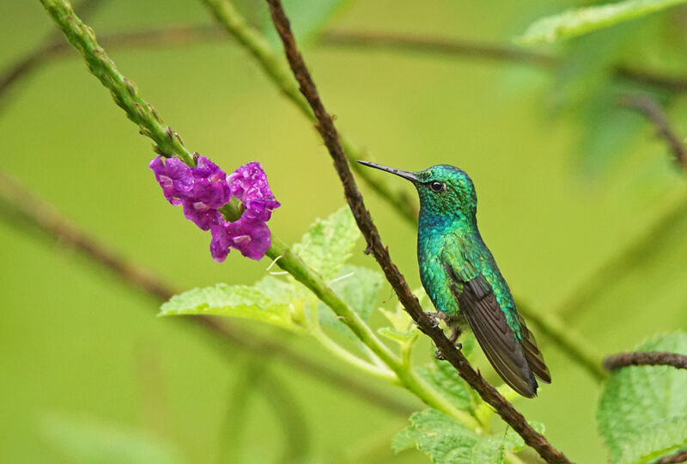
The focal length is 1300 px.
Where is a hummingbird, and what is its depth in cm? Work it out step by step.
Position in the image: (470, 276)
Endpoints: (418, 171), (528, 396)
Size in pixels = sqrt((528 - 418)^2 + (396 - 171)^2) = 250 px
Physical size ≈ 7.4 cm
Distance from the camera = focal length * physical size / size in pixels = 1300 * 7.4 / 250 = 38.5 cm
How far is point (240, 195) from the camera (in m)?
0.331
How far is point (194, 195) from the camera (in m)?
0.318
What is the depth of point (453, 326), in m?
0.382
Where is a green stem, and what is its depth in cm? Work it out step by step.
Position in the image: (366, 333)
Endpoints: (271, 246), (481, 431)
Size in pixels = sqrt((481 - 271)^2 + (431 - 246)^2) = 280 px
Physical size ≈ 7.7 cm
Distance from the camera = focal length * physical size / size in pixels = 1300 * 7.7 / 280 = 35.8 cm
